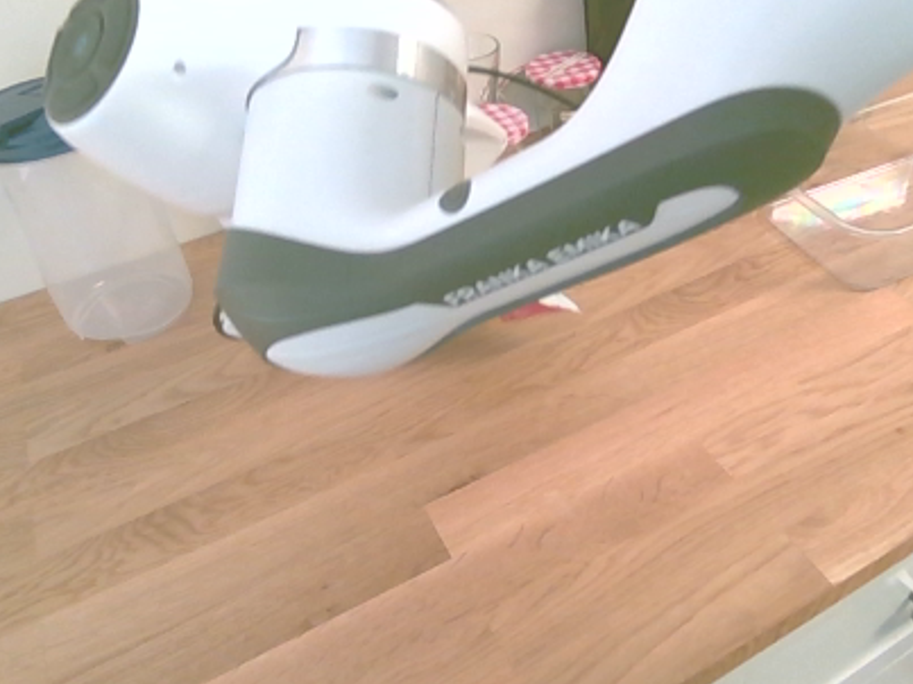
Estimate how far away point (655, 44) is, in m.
0.264
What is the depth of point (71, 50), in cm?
37.7
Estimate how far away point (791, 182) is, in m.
0.281
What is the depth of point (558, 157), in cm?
28.5
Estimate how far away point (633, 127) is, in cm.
27.0
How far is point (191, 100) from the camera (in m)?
0.376
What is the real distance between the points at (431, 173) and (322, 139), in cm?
4.4
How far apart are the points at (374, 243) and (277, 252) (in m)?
0.040
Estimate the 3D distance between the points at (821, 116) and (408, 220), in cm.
14.5
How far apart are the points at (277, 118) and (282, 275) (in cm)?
7.0
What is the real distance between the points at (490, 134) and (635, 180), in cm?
30.1
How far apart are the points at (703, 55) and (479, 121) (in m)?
0.299
